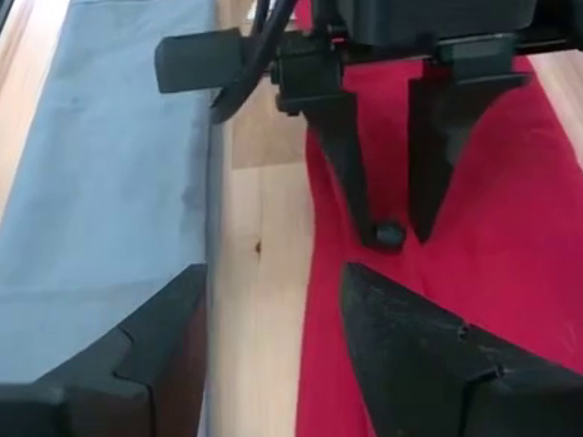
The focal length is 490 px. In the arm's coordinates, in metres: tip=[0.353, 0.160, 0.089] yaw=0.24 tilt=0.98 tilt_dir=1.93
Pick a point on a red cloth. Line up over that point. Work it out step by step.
Red cloth: at (523, 264)
Going straight down, the gripper lands at: (299, 390)
Gap right in the picture ≈ 0.095 m
Gap up in the picture ≈ 0.045 m
Picture right, in the arm's axes = (cos(yaw), sin(yaw)) = (cos(0.24), sin(0.24)) = (0.971, 0.238)
Picture up, in the arm's axes = (-sin(yaw), cos(yaw)) = (-0.238, 0.971)
Move = gap right × picture right + gap up × picture up = 0.095 × (0.971, 0.238) + 0.045 × (-0.238, 0.971) = (0.082, 0.066) m
Goal = tip + move = (0.353, 0.160) + (0.082, 0.066) = (0.435, 0.226) m
Distance to move = √(0.082² + 0.066²) = 0.105 m
Lined up already (within 0.02 m)? 0.105 ≥ 0.02, so no
